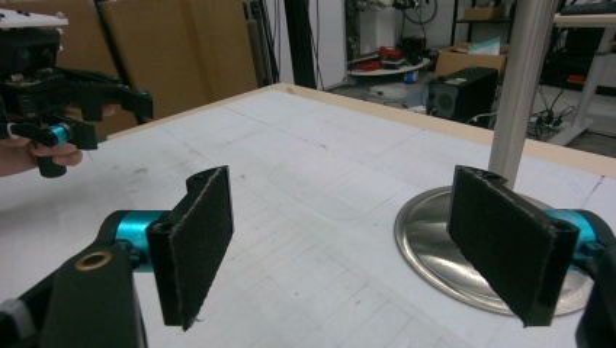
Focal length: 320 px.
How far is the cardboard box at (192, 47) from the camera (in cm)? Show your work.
Real size ≈ 73.2 cm
Edges: (122, 61), (247, 37)
Size in the image = √((247 − 122)² + (61 − 37)²) = 127 px
Distance = focal length × real size / size in the image = 320 × 73.2 / 127 = 184.4 cm
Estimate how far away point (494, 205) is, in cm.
8.8
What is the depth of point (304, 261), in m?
0.257
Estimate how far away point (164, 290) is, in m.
0.071
